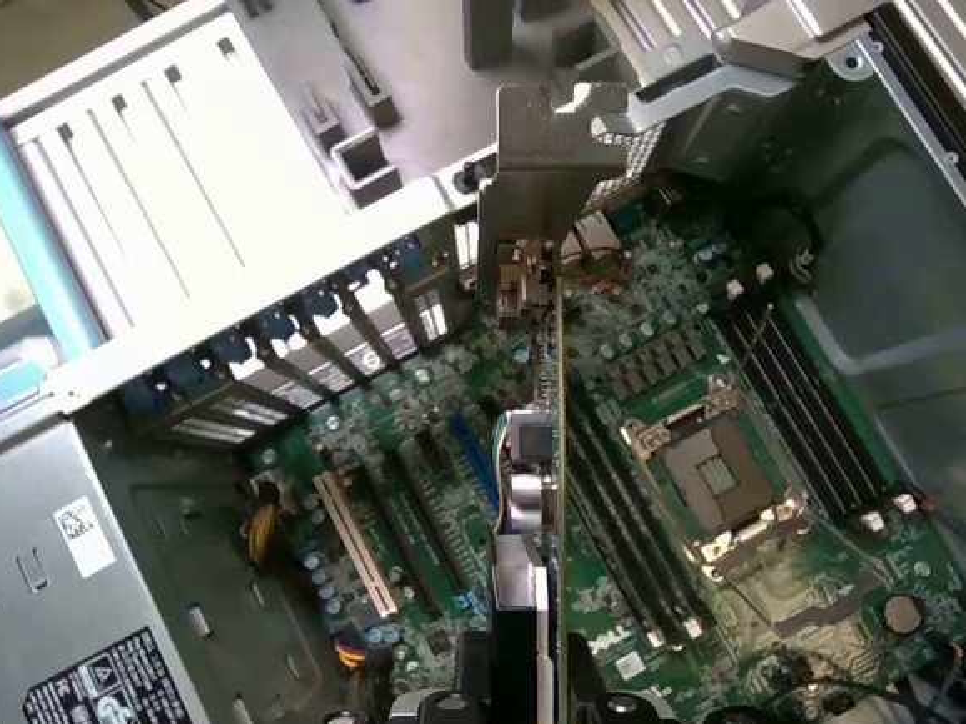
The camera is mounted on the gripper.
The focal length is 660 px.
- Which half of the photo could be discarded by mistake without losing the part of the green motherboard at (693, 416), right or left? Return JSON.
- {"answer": "left"}
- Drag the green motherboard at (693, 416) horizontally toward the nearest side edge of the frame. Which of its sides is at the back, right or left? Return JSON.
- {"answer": "left"}
